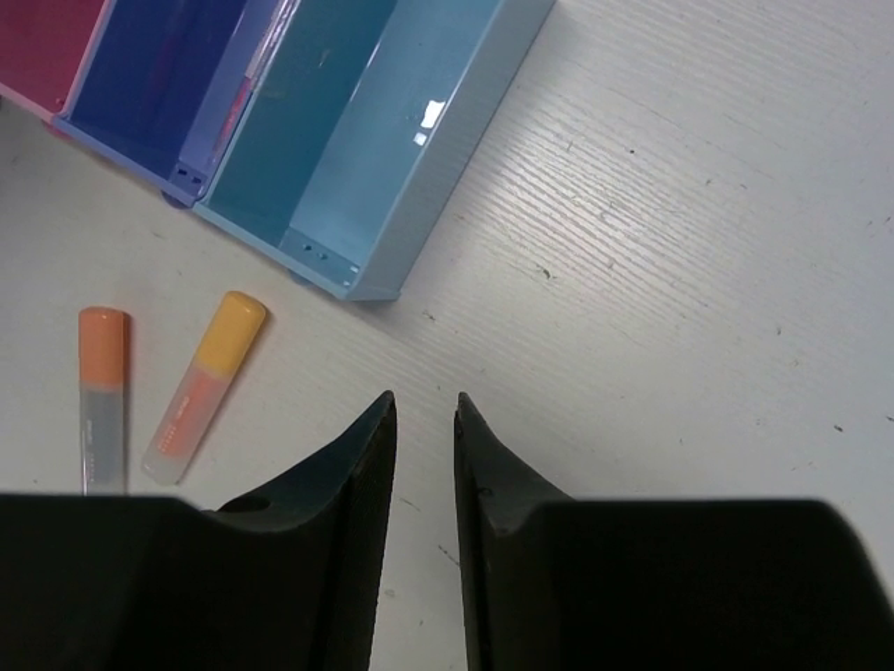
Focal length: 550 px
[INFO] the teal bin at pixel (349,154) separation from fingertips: 175 mm
